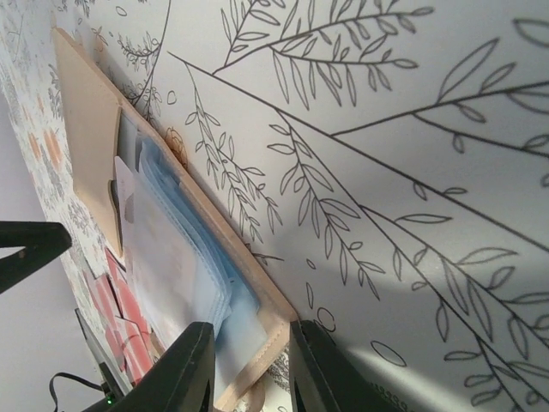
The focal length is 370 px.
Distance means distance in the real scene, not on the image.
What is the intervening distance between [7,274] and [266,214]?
0.163m

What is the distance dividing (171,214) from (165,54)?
0.159 feet

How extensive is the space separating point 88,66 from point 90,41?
0.046 ft

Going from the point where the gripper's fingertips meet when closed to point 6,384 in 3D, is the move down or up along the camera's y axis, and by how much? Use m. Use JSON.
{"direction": "down", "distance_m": 0.319}

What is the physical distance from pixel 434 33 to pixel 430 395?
0.202 feet

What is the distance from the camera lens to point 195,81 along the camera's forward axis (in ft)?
0.324

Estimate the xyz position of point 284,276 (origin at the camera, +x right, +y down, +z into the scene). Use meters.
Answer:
(0.002, 0.018, 0.095)

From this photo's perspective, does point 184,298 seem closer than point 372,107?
No

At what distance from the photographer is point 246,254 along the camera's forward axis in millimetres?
103

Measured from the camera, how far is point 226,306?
11.0 centimetres

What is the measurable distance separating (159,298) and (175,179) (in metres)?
0.058

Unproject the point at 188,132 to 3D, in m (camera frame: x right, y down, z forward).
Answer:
(-0.027, -0.022, 0.111)

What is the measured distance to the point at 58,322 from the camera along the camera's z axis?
28.91 inches

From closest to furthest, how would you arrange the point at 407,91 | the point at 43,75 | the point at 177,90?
the point at 407,91
the point at 177,90
the point at 43,75

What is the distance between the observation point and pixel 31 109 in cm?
36.5

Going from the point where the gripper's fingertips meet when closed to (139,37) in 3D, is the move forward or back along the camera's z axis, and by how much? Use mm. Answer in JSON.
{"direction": "forward", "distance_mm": 21}

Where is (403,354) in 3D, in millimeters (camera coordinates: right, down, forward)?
(24, 28, 71)

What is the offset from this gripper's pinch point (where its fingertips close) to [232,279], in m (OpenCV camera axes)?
(-0.008, -0.014, 0.010)

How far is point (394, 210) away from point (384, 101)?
0.059 feet

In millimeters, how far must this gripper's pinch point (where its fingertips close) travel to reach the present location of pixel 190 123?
64

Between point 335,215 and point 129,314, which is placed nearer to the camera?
point 335,215

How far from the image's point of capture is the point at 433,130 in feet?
0.176

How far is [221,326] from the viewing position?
4.54 inches

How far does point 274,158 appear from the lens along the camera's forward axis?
0.083 metres

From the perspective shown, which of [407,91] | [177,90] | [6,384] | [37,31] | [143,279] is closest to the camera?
[407,91]

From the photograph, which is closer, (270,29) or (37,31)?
(270,29)

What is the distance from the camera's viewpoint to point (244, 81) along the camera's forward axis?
0.083m
